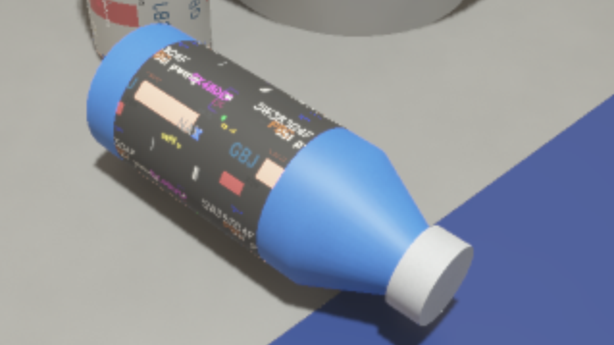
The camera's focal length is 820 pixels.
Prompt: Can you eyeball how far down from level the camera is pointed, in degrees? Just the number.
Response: 45

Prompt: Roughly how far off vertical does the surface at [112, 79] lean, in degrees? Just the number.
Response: 47

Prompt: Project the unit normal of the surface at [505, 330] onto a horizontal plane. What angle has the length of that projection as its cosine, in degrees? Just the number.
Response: 90

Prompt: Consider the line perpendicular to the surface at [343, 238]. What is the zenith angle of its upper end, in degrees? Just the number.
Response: 55

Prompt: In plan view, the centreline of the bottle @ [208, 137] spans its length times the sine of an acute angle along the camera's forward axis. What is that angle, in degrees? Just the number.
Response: 40

